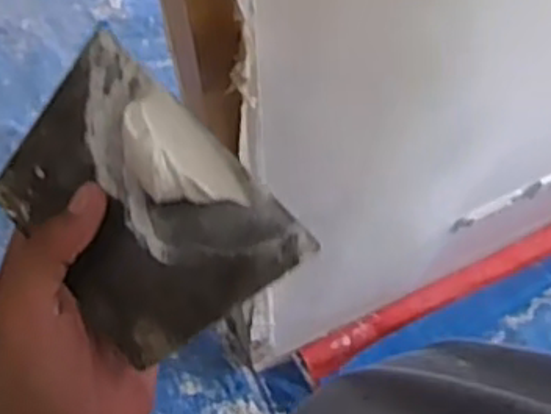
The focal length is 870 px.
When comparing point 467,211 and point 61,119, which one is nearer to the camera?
point 61,119

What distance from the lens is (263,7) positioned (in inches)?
22.28

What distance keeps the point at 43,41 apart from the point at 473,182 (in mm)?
1019

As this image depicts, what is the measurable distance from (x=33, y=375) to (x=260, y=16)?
298 millimetres

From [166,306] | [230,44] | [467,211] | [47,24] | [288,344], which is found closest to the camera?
[166,306]

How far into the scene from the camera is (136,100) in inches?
15.21

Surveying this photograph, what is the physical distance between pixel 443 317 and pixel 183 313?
1.295 metres

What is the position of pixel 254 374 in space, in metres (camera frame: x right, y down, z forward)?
(-0.039, 0.308, 1.595)

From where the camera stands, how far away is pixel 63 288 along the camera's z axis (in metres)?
0.376

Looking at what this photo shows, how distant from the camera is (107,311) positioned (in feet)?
1.254

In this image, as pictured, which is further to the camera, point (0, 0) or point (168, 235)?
point (0, 0)

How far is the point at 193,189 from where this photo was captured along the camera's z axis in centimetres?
37.2

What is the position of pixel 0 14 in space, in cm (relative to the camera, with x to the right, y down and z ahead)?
(-57.8, -40.5, 184.0)

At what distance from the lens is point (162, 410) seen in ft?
5.123

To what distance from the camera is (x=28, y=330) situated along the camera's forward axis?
367 mm

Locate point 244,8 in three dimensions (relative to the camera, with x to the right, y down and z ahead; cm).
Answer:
(-1.9, -12.5, 54.9)

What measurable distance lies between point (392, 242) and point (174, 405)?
53.7cm

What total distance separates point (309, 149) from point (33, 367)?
0.483m

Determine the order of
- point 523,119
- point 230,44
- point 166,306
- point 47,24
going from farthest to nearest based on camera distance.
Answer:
point 47,24 > point 523,119 > point 230,44 > point 166,306

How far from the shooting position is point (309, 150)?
82.0 cm

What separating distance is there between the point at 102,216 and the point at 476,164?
858 mm

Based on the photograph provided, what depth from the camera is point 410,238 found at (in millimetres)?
1324

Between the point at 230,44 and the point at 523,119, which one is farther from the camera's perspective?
the point at 523,119
